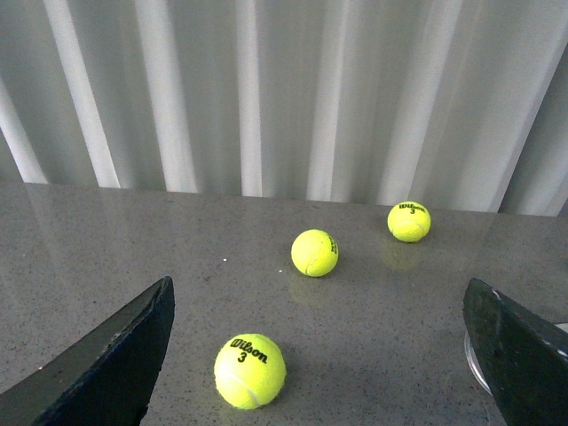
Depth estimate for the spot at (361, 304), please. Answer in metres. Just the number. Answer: 0.47
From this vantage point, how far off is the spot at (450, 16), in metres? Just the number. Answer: 0.53
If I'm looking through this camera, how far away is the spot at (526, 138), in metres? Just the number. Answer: 0.63
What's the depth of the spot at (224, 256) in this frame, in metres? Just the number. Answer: 0.55
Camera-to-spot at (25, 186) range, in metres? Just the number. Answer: 0.71
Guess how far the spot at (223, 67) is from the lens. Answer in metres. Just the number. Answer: 0.60
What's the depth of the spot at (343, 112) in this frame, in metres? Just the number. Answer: 0.62
